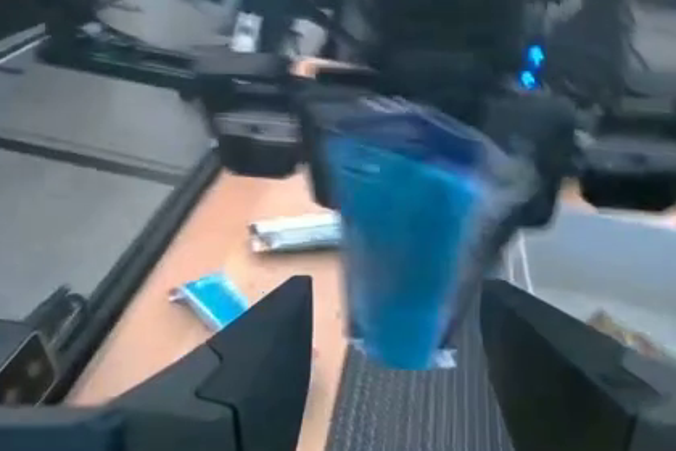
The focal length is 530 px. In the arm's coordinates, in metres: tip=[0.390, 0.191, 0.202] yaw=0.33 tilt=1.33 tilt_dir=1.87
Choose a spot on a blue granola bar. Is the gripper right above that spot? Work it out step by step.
Blue granola bar: pixel (403, 239)
Going straight down, the gripper lands: below the picture
Error right in the picture: about -0.002 m
Error up in the picture: about 0.006 m
Picture right, in the arm's axes = (cos(yaw), sin(yaw)) = (cos(0.33), sin(0.33)) = (0.946, 0.324)
Picture up, in the arm's axes = (-sin(yaw), cos(yaw)) = (-0.324, 0.946)
Move = error right * picture right + error up * picture up = -0.002 * (0.946, 0.324) + 0.006 * (-0.324, 0.946) = (-0.004, 0.005) m
Target = tip + move = (0.390, 0.191) + (-0.004, 0.005) = (0.386, 0.196) m
Length of the move = sqrt((-0.004)^2 + 0.005^2) = 0.006 m
Lined up (within 0.02 m)? 0.006 < 0.02, so yes
